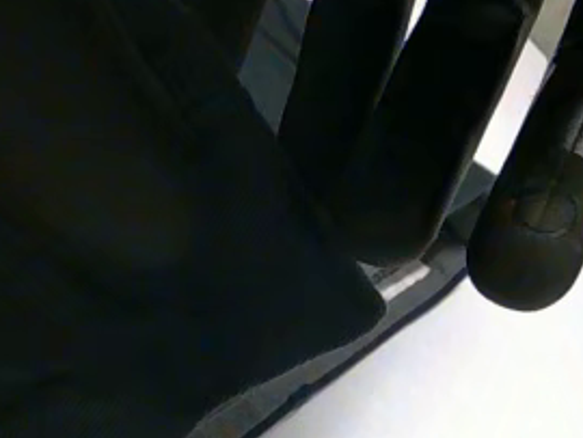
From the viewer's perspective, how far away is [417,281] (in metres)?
0.334

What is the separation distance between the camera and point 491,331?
0.341 meters

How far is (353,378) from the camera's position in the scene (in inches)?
10.62

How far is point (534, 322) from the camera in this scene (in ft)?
1.206
